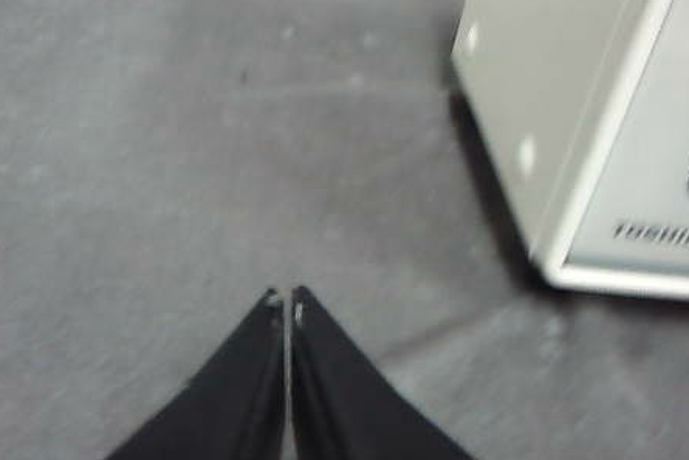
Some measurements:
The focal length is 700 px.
1. For the fingertips to meet the oven at <624, 31>, what sideways, vertical and forward/back shift is required?
Estimate: 10.9 cm to the right, 2.3 cm up and 12.5 cm forward.
